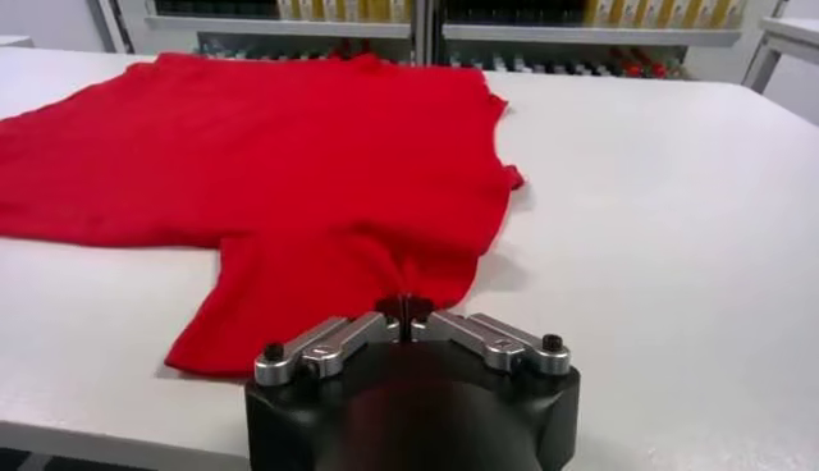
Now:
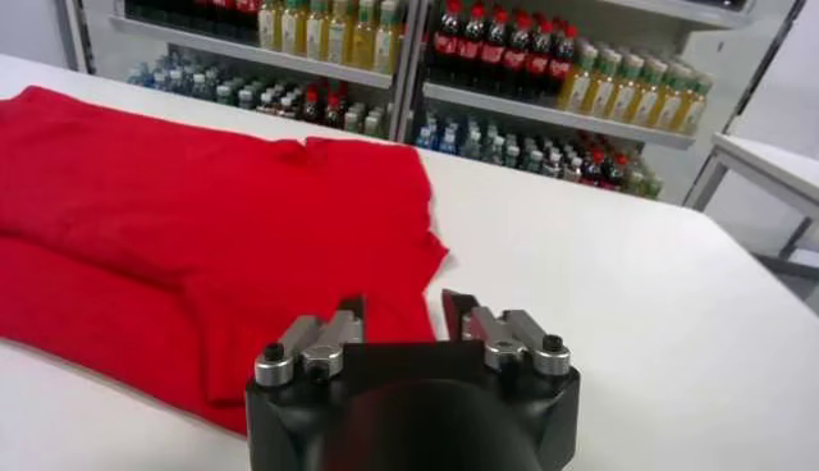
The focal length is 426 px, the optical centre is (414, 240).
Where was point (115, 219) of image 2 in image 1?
[182, 162]
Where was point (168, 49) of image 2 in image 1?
[198, 40]
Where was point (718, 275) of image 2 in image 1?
[737, 144]
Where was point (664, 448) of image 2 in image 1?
[659, 273]
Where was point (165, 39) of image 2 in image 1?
[195, 28]
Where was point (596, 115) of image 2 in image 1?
[627, 25]
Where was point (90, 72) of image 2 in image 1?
hidden
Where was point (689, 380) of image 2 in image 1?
[691, 226]
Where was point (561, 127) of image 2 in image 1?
[590, 46]
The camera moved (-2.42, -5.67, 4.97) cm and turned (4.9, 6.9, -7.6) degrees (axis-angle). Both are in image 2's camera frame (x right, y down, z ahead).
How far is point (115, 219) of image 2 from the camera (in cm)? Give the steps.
In image 1: (182, 162)
Lens distortion: small
Corrected for the turn = (182, 162) rotated by (-4.9, -6.9, 7.6) degrees = (126, 160)
Parallax in y = 160 - 219 = -59 px
Pixels from centre = 160 - 240 = -80 px
Depth = (focal length * move down - pixels from centre * move ahead) / parallax = (426 * (-5.67) - (-80) * 4.97) / (-59) = (-2415.42 - (-397.6)) / (-59) = -2017.82 / (-59) = 34.2 cm
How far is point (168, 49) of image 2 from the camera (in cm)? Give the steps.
In image 1: (198, 40)
Lens distortion: small
Corrected for the turn = (198, 40) rotated by (-4.9, -6.9, 7.6) degrees = (167, 41)
Parallax in y = 41 - 49 = -8 px, too small to triangulate
Depth ≈ 162.1 cm
